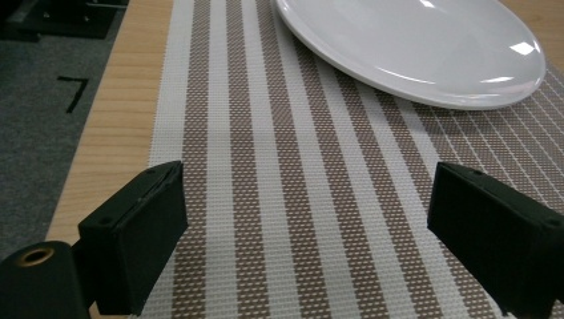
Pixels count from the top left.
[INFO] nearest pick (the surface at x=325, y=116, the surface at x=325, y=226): The surface at x=325, y=226
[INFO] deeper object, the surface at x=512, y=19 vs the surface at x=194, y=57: The surface at x=512, y=19
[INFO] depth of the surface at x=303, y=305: 11 cm
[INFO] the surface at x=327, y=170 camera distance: 14 cm
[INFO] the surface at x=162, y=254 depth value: 7 cm
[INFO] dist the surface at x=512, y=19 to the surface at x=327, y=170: 22 cm
